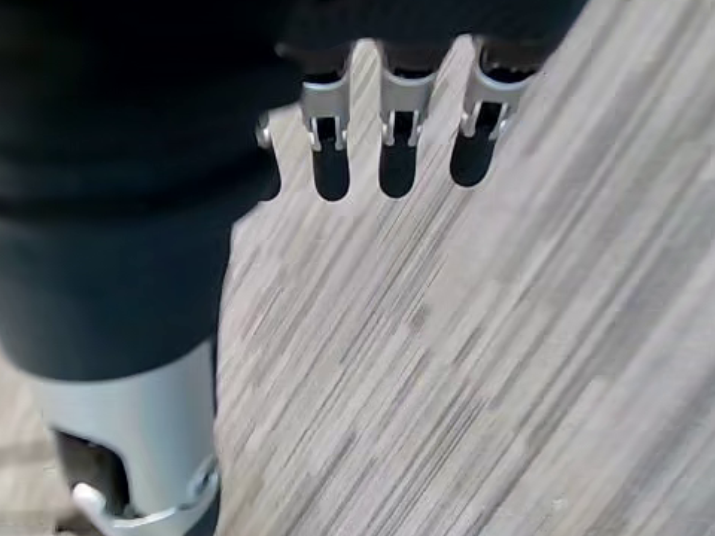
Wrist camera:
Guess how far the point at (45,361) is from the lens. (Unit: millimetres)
about 63 mm

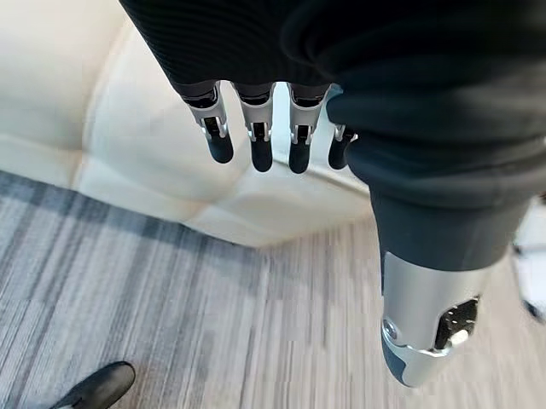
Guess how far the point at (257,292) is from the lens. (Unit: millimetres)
about 751 mm

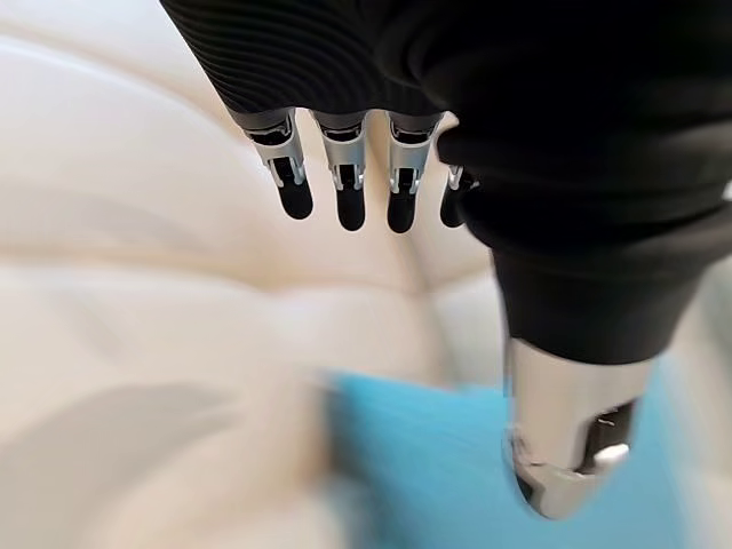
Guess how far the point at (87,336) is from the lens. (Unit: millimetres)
about 173 mm

